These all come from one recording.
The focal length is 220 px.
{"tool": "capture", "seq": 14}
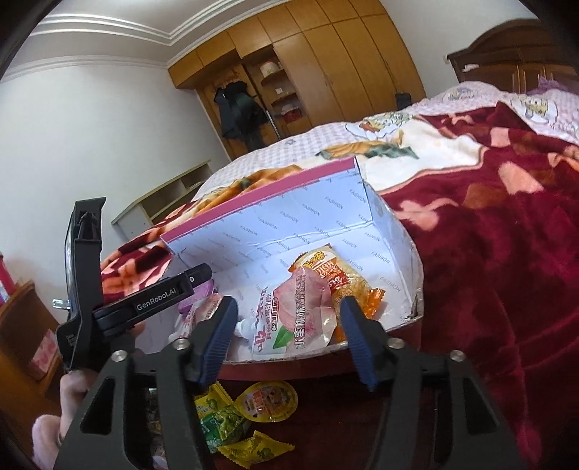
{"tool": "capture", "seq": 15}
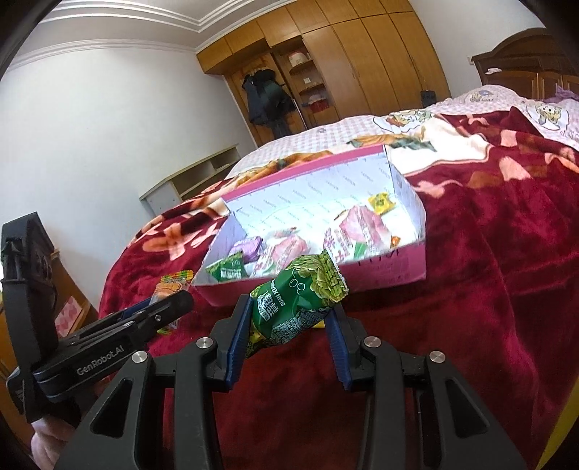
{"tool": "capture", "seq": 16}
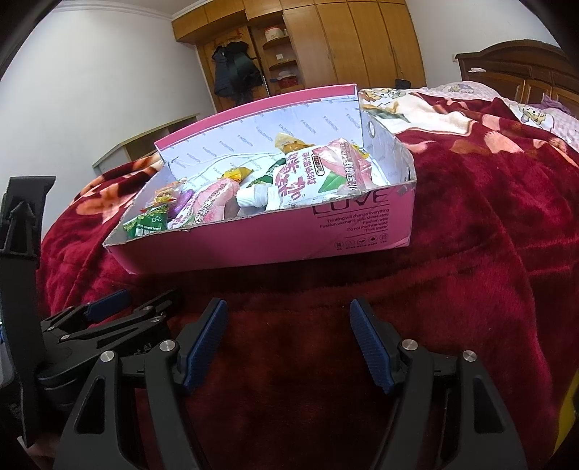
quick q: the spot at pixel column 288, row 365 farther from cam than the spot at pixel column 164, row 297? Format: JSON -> {"value": false}
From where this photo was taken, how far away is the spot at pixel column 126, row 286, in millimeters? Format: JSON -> {"value_mm": 191}
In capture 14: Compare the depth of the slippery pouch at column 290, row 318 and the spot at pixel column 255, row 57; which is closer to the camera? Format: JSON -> {"value": "slippery pouch at column 290, row 318"}
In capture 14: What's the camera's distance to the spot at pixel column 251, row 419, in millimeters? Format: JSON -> {"value_mm": 126}
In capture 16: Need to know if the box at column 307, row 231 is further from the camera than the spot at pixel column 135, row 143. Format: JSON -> {"value": false}
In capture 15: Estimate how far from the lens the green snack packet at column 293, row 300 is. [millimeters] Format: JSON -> {"value_mm": 100}
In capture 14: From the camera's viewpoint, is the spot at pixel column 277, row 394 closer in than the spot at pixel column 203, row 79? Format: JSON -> {"value": true}
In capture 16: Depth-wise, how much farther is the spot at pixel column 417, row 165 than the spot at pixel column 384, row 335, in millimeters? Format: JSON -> {"value_mm": 104}
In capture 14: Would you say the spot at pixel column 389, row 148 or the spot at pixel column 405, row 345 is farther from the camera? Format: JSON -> {"value": "spot at pixel column 389, row 148"}
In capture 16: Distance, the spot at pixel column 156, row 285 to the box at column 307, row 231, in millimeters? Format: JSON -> {"value_mm": 155}
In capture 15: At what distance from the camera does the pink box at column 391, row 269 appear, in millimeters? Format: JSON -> {"value_mm": 186}
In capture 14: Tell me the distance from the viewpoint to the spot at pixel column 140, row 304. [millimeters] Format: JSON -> {"value_mm": 127}
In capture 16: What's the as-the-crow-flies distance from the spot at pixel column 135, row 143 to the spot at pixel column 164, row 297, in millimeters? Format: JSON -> {"value_mm": 1639}
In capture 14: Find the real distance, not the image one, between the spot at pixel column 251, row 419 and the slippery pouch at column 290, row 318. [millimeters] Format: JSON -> {"value_mm": 88}
